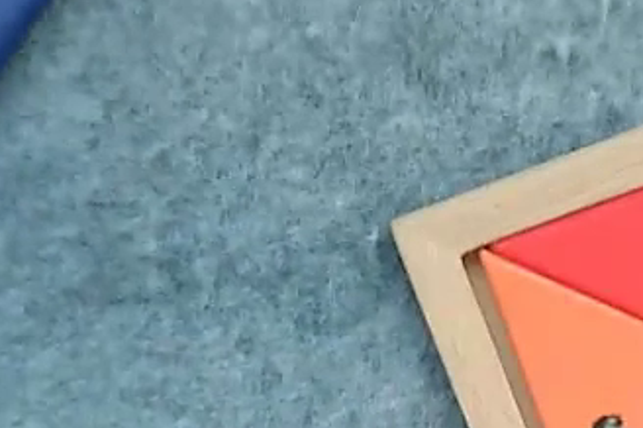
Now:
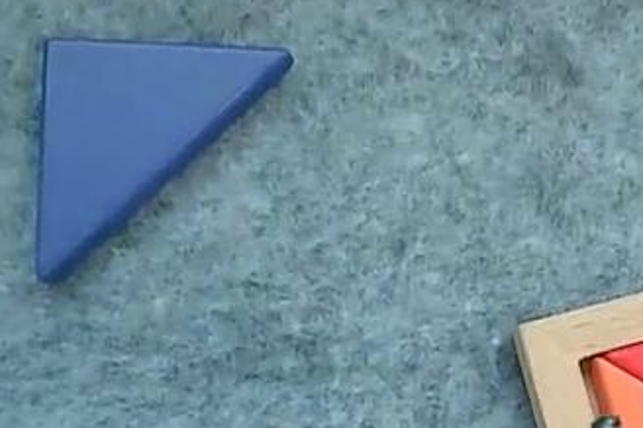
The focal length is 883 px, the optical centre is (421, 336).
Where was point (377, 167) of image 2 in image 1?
[215, 52]
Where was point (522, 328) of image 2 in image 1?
[397, 225]
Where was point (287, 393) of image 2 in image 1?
[156, 314]
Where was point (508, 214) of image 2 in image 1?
[374, 90]
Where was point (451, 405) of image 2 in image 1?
[333, 308]
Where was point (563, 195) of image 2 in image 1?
[436, 58]
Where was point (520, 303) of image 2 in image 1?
[398, 190]
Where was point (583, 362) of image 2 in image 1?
[466, 257]
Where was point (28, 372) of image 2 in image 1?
out of view
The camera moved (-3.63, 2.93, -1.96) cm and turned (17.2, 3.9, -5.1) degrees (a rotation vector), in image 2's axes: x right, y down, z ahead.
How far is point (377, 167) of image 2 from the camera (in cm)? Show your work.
Same point in image 1: (215, 52)
Lens distortion: small
Without the rotation = (215, 52) rotated by (-17.2, -3.9, 5.1) degrees = (176, 305)
Parallax in x = 176 - 377 = -201 px
Pixels from centre = 176 - 421 = -245 px
Depth = (focal length * move right - pixels from centre * move ahead) / parallax = (883 * (-3.63) - (-245) * (-1.96)) / (-201) = (-3205.29 - 480.2) / (-201) = -3685.49 / (-201) = 18.3 cm
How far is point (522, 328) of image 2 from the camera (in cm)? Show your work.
Same point in image 1: (397, 225)
Lens distortion: small
Without the rotation = (397, 225) rotated by (-17.2, -3.9, 5.1) degrees = (334, 488)
Parallax in x = 334 - 522 = -188 px
Pixels from centre = 334 - 421 = -87 px
Depth = (focal length * move right - pixels from centre * move ahead) / parallax = (883 * (-3.63) - (-87) * (-1.96)) / (-188) = (-3205.29 - 170.52) / (-188) = -3375.81 / (-188) = 18.0 cm
